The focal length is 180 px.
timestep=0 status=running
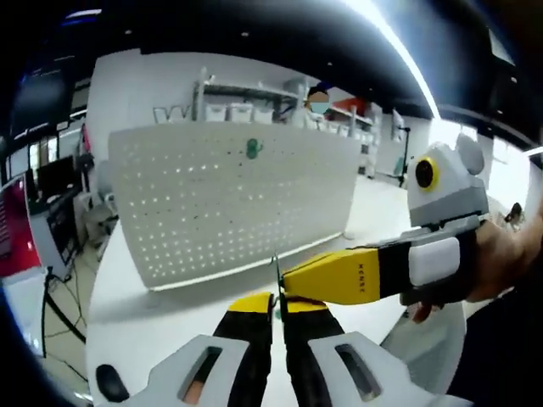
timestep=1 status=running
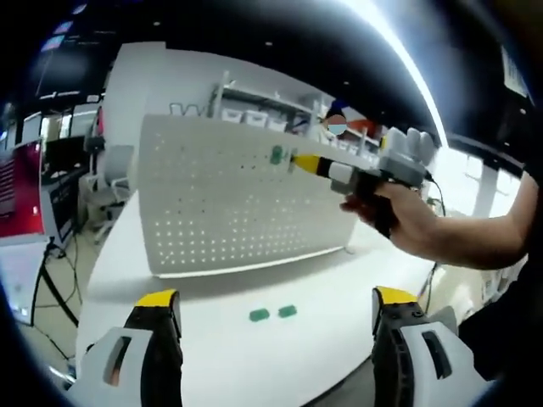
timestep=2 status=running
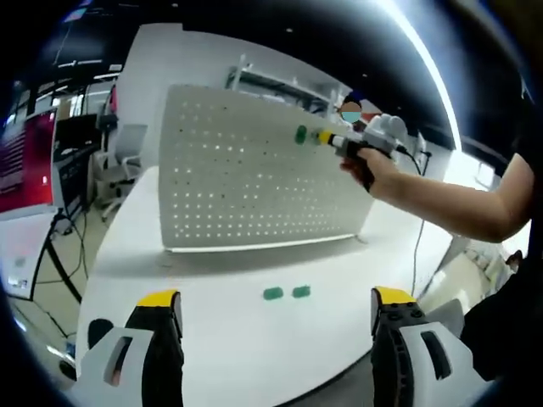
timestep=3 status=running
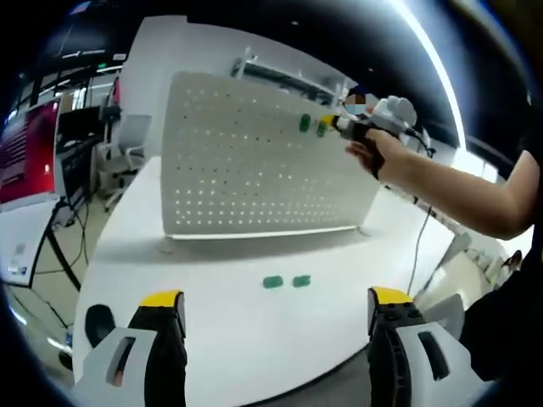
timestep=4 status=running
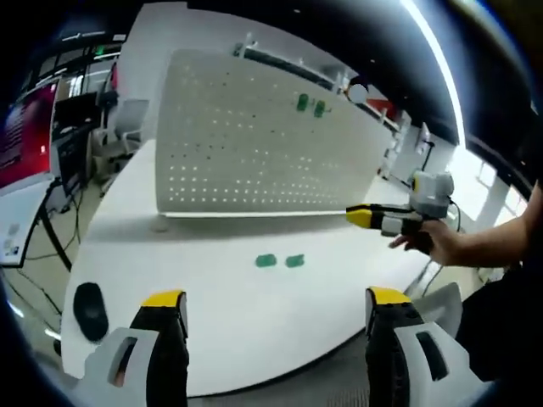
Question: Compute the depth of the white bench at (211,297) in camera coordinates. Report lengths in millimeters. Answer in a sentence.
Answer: From the lens, the white bench at (211,297) is about 259 millimetres away.

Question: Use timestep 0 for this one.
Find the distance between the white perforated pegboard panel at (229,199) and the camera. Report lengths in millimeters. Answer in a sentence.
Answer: The z-distance from the camera to the white perforated pegboard panel at (229,199) is 380 millimetres.

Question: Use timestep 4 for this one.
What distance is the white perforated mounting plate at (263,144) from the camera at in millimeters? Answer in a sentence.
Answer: From where the picture was taken, the white perforated mounting plate at (263,144) is about 386 millimetres away.

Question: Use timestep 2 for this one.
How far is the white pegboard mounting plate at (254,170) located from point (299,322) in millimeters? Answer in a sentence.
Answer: The segment joining the white pegboard mounting plate at (254,170) and point (299,322) has a length of 331 millimetres.

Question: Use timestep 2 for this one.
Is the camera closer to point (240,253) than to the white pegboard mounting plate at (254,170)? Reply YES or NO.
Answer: NO

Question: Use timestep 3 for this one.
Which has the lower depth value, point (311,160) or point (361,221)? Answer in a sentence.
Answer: In the comparison between point (311,160) and point (361,221), the closer to the camera is point (311,160).

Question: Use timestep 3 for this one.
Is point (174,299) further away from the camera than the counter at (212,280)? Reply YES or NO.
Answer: NO

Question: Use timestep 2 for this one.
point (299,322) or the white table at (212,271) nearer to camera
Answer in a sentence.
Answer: Between point (299,322) and the white table at (212,271), the one closer to the camera is point (299,322).

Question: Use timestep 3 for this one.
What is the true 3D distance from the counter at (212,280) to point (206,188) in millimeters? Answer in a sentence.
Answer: The counter at (212,280) and point (206,188) sit about 192 millimetres from each other.

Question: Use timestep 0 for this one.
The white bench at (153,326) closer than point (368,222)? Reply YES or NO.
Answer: YES

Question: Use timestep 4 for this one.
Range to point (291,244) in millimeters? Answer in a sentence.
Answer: The estimated depth of point (291,244) from the camera is 435 millimetres.

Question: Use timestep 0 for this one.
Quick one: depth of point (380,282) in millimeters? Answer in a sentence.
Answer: Point (380,282) is at a depth of 69 millimetres.

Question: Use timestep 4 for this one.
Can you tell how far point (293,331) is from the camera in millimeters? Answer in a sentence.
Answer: Judging by eye, point (293,331) is 242 millimetres from the camera.

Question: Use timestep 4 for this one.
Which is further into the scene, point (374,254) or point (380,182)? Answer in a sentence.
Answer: Out of point (374,254) and point (380,182), the one further from the camera is point (380,182).

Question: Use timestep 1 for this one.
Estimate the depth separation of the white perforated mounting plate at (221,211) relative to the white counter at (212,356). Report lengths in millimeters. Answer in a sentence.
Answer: Compared with the white counter at (212,356), the white perforated mounting plate at (221,211) is farther from the lens by 166 millimetres.

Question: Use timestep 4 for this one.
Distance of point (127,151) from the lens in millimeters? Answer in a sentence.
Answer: From the lens, point (127,151) is about 1264 millimetres away.

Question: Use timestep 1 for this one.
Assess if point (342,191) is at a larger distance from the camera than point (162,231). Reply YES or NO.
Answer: NO

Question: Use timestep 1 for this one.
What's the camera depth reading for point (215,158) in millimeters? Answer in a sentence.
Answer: Point (215,158) lies at roughly 339 millimetres from the camera.

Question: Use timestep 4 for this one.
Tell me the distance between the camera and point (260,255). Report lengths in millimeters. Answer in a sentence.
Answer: The camera sees point (260,255) at a depth of 357 millimetres.

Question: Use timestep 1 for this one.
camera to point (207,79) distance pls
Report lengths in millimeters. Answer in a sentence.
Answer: The camera is separated from point (207,79) by 2130 millimetres.

